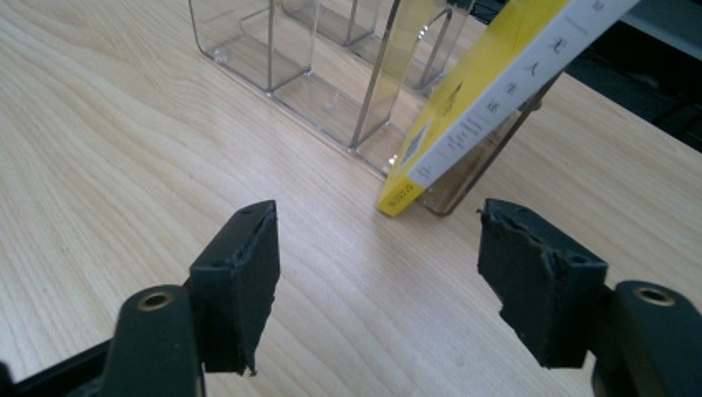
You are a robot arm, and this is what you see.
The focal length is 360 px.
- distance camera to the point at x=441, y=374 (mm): 185
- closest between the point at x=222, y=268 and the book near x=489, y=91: point at x=222, y=268
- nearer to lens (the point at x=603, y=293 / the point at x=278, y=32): point at x=603, y=293
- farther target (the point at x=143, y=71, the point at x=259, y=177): point at x=143, y=71
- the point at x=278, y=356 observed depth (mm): 176
